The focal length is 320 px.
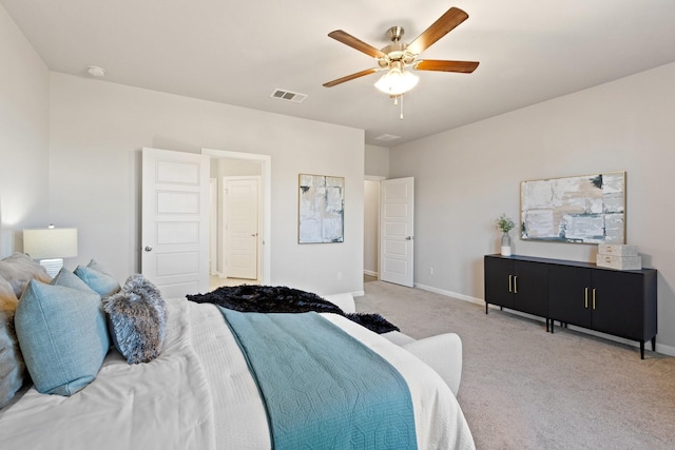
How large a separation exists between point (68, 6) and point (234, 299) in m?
2.45

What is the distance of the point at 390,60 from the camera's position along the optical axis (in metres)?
2.55

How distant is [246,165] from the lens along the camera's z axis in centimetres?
641

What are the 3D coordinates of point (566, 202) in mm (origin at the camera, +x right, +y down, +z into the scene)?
(2764, -267, 3799)

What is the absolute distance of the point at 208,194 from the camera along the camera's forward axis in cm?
393

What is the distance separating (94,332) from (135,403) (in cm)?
42

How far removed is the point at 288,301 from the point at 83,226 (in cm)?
261

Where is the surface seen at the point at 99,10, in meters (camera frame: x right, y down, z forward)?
(-1.74, -1.58, 2.31)

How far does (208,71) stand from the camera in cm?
322

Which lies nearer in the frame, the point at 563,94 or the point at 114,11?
the point at 114,11

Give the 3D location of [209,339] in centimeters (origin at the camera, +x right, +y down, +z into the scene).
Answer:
(-63, 57, 156)

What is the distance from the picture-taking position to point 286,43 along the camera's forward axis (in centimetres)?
272

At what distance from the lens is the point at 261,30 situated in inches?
99.8

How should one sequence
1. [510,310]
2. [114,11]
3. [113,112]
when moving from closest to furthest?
[114,11]
[113,112]
[510,310]

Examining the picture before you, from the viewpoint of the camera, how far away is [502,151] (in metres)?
4.50

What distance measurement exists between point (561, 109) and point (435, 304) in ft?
9.97

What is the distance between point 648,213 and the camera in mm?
3188

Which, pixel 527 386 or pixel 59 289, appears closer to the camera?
pixel 59 289

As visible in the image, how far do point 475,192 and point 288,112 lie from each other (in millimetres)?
3054

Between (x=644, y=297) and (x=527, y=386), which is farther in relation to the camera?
(x=644, y=297)

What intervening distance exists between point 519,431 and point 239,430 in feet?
5.92

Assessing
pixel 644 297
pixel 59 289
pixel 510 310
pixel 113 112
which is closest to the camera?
pixel 59 289

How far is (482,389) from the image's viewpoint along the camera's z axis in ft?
7.83
